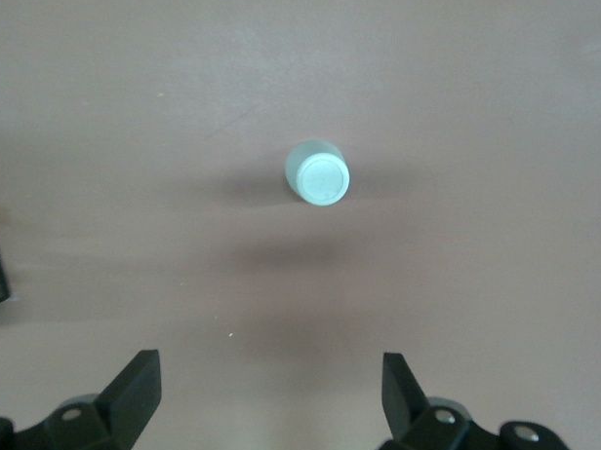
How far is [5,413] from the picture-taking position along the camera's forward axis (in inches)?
21.28

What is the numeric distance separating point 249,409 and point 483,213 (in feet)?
1.446

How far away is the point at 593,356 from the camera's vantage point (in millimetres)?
580

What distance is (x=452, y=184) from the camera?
0.491 metres

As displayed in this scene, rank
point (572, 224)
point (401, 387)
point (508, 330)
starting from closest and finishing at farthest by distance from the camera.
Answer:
point (401, 387)
point (572, 224)
point (508, 330)

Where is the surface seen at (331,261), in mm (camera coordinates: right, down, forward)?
(41, 49, 510)

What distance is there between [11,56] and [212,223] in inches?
11.40

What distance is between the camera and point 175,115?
1.466ft

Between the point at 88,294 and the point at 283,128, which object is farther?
the point at 88,294

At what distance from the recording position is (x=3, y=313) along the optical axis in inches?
19.68

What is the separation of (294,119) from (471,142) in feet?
0.747

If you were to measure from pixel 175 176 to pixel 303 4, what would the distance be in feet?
0.825

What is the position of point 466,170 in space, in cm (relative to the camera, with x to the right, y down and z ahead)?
(21.6, -7.0, 48.7)

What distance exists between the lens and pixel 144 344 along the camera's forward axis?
52.6 centimetres

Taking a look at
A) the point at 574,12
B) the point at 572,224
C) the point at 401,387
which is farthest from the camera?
the point at 572,224

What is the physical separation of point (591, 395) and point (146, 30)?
828mm

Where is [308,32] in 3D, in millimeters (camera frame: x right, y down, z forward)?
(10, -222, 432)

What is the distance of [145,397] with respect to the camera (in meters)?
0.137

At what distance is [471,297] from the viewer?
53.8cm

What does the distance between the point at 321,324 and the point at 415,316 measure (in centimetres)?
13.5

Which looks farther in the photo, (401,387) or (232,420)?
(232,420)

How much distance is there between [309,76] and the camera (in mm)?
444

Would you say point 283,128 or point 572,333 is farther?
point 572,333
